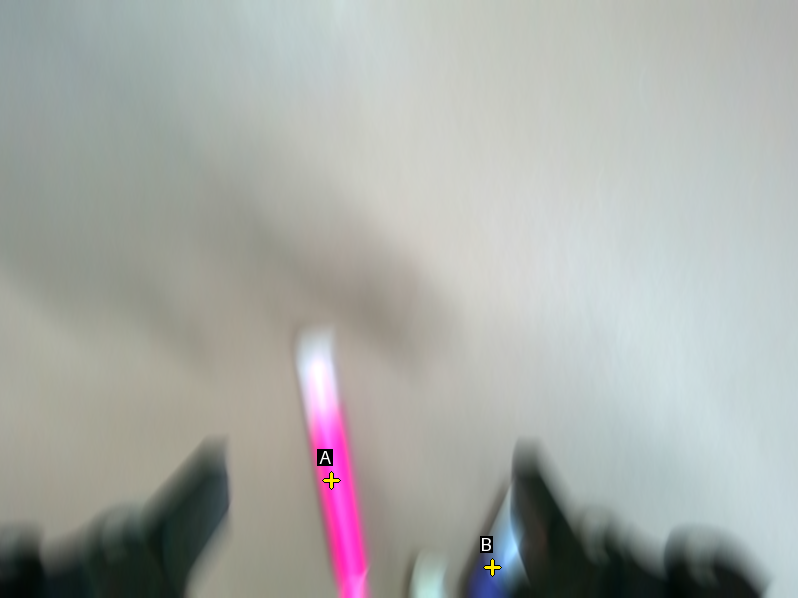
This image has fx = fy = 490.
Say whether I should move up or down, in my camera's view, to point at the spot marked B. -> down
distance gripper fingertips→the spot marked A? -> 6.9 centimetres
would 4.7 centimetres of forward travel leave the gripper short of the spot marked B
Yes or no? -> yes
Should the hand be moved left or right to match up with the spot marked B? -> right
